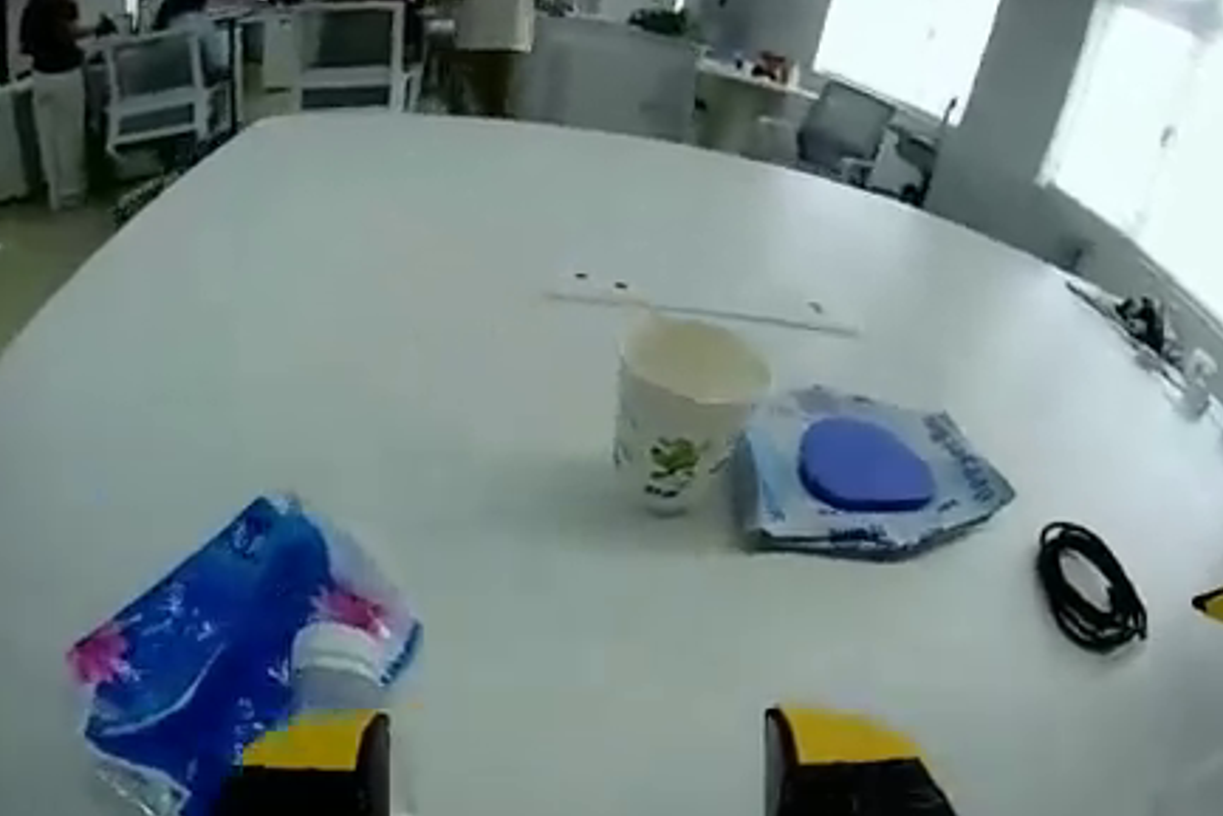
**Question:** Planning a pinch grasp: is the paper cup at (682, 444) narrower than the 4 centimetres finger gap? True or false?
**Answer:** False

